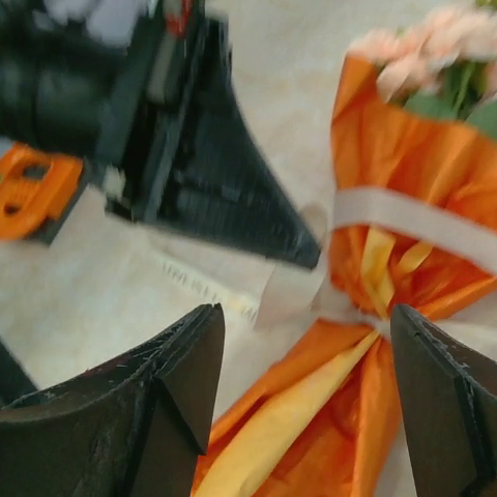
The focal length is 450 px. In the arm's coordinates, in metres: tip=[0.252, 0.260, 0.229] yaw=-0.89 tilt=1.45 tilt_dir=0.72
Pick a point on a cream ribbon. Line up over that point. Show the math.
Cream ribbon: pixel (375, 212)
Going straight down, the gripper lands at: (371, 419)
Gap right in the image ≈ 0.018 m
Gap up in the image ≈ 0.114 m
Image right, in the arm's axes = (cos(yaw), sin(yaw)) = (cos(-0.89), sin(-0.89)) = (0.629, -0.777)
Image up, in the arm's axes = (-sin(yaw), cos(yaw)) = (0.777, 0.629)
Move = gap right × image right + gap up × image up = 0.018 × (0.629, -0.777) + 0.114 × (0.777, 0.629) = (0.100, 0.058) m
New position = tip + move = (0.252, 0.260) + (0.100, 0.058) = (0.352, 0.318) m
Distance to move = √(0.100² + 0.058²) = 0.116 m
Lined up already (within 0.02 m)? 0.116 ≥ 0.02, so no
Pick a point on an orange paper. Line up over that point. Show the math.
Orange paper: pixel (402, 152)
Going straight down, the gripper lands at: (371, 419)
Gap right in the image ≈ 0.040 m
Gap up in the image ≈ 0.198 m
Image right, in the arm's axes = (cos(yaw), sin(yaw)) = (cos(-0.89), sin(-0.89)) = (0.629, -0.777)
Image up, in the arm's axes = (-sin(yaw), cos(yaw)) = (0.777, 0.629)
Move = gap right × image right + gap up × image up = 0.040 × (0.629, -0.777) + 0.198 × (0.777, 0.629) = (0.179, 0.093) m
New position = tip + move = (0.252, 0.260) + (0.179, 0.093) = (0.431, 0.353) m
Distance to move = √(0.179² + 0.093²) = 0.202 m
Lined up already (within 0.02 m)? 0.202 ≥ 0.02, so no
